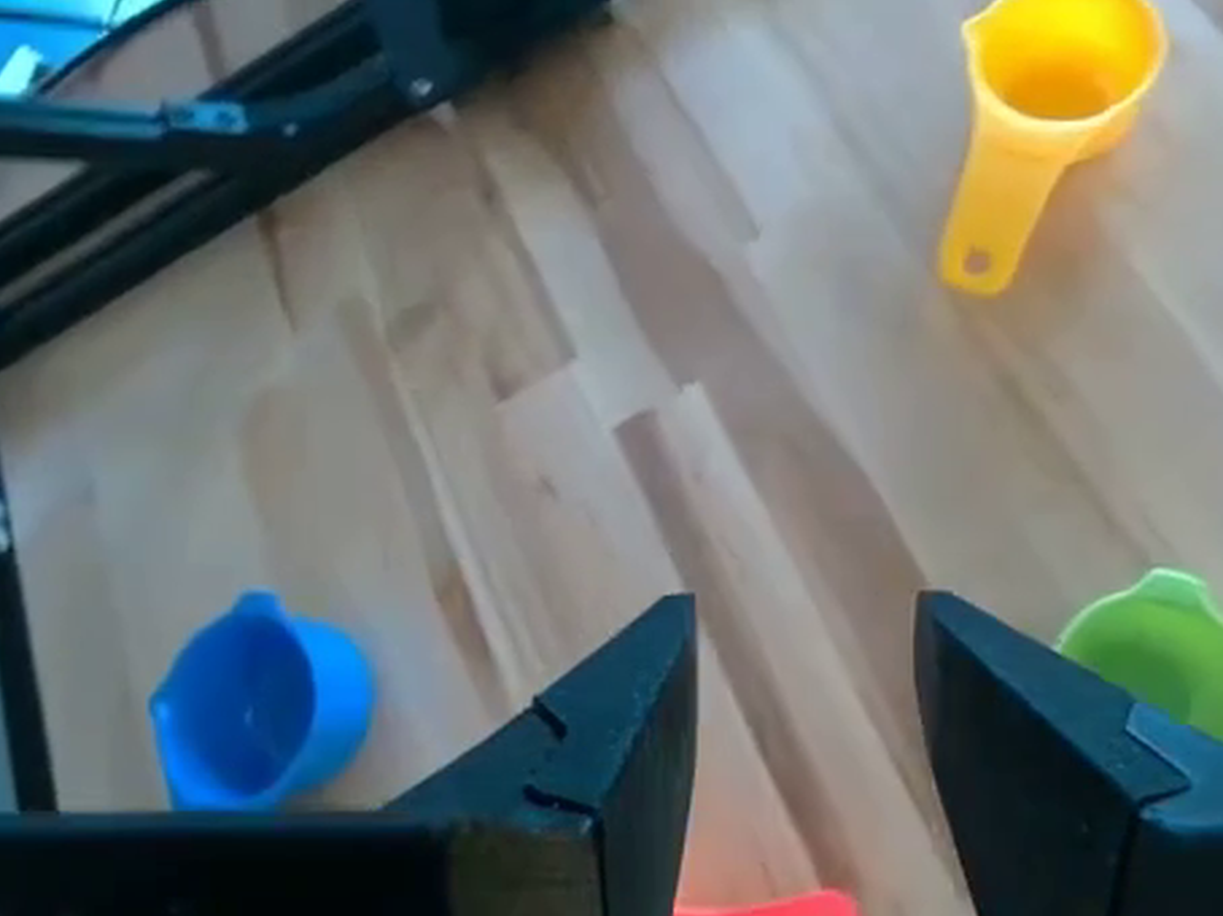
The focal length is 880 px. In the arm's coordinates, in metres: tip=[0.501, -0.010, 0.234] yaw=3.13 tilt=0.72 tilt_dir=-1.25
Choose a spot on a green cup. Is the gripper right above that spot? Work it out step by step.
Green cup: pixel (1167, 661)
Going straight down, the gripper lands at: (936, 716)
Offset right in the picture ≈ 0.080 m
Offset up in the picture ≈ 0.016 m
Picture right, in the arm's axes = (cos(yaw), sin(yaw)) = (cos(3.13), sin(3.13)) = (-1.000, 0.012)
Picture up, in the arm's axes = (-sin(yaw), cos(yaw)) = (-0.012, -1.000)
Move = offset right × picture right + offset up × picture up = 0.080 × (-1.000, 0.012) + 0.016 × (-0.012, -1.000) = (-0.080, -0.015) m
New position = tip + move = (0.501, -0.010) + (-0.080, -0.015) = (0.421, -0.025) m
Distance to move = √((-0.080)² + (-0.015)²) = 0.081 m
Lined up (within 0.02 m)? 0.081 ≥ 0.02, so no
